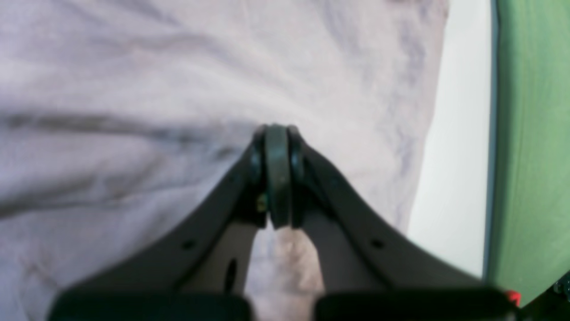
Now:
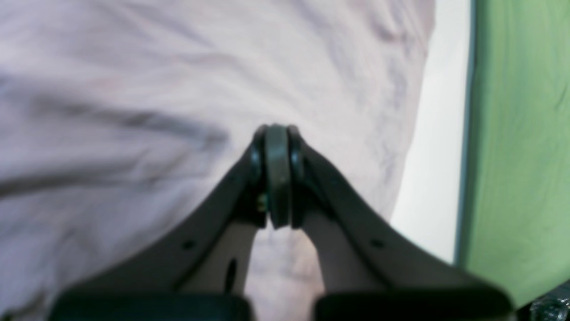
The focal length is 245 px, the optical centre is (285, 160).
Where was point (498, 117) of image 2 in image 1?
[532, 86]
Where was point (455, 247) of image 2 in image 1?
[485, 240]
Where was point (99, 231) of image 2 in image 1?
[67, 259]
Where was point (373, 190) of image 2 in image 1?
[388, 184]
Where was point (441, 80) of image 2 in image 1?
[465, 46]
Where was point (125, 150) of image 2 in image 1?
[84, 162]
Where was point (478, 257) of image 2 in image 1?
[511, 249]
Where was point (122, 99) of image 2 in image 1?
[73, 101]
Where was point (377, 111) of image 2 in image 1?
[388, 90]
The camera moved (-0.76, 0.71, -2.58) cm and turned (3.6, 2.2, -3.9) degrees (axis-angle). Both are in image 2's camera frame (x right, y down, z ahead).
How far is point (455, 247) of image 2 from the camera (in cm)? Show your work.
Match in image 1: (485, 240)
Lens distortion: small
Corrected for the turn = (485, 240) rotated by (-3.6, -2.2, 3.9) degrees = (468, 268)
Parallax in y = 268 - 247 = 21 px
Pixels from centre = 268 - 160 = 108 px
Depth = (focal length * move down - pixels from centre * move ahead) / parallax = (245 * 0.71 - 108 * (-2.58)) / 21 = (173.95 - (-278.64)) / 21 = 452.59 / 21 = 21.6 cm
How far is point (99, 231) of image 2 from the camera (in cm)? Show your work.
Match in image 1: (67, 259)
Lens distortion: small
Corrected for the turn = (67, 259) rotated by (-3.6, -2.2, 3.9) degrees = (36, 265)
Parallax in x = 36 - 99 = -63 px
Pixels from centre = 36 - 285 = -249 px
Depth = (focal length * move right - pixels from centre * move ahead) / parallax = (245 * (-0.76) - (-249) * (-2.58)) / (-63) = (-186.2 - 642.42) / (-63) = -828.62 / (-63) = 13.2 cm
